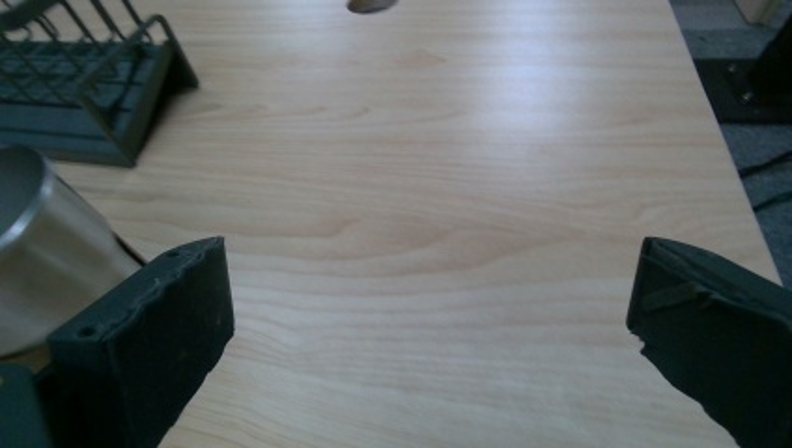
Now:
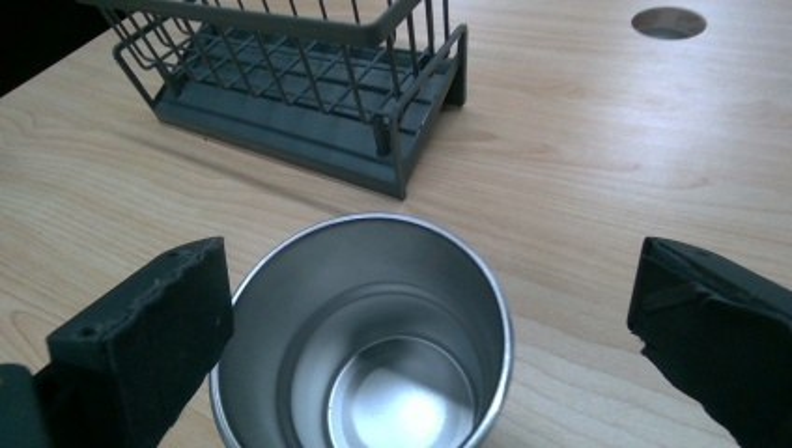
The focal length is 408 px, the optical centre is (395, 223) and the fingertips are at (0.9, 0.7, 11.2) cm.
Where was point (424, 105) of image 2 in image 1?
[139, 86]
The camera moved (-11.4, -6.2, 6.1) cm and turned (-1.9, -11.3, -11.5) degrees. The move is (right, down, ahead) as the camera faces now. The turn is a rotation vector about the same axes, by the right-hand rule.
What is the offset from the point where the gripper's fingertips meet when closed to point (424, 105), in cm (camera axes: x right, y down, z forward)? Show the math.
Match in image 1: (139, 86)
Lens distortion: small
With the camera's turn undone = (139, 86) rotated by (1.9, 11.3, 11.5) degrees = (267, 47)
Parallax in x = 267 − 424 = -157 px
Pixels from centre = 267 − 395 = -128 px
Depth = (focal length × move right − pixels from centre × move ahead) ÷ parallax = (408 × (-11.4) − (-128) × 6.1) ÷ (-157) = (-4651.2 − (-780.8)) ÷ (-157) = -3870.4 ÷ (-157) = 24.7 cm
Right of the camera = (x − centre x) × depth ÷ focal length = (424 − 395) × 24.7 ÷ 408 = 1.8 cm
Down from the camera = (y − centre y) × depth ÷ focal length = (105 − 223) × 24.7 ÷ 408 = -7.1 cm
From the fingertips = (right, down, depth) − fingertips = (1.8, -7.1, 24.7) − (0.9, 0.7, 11.2) = (0.9, -7.8, 13.5) cm
If I closed now, would that point be between the fingertips? no
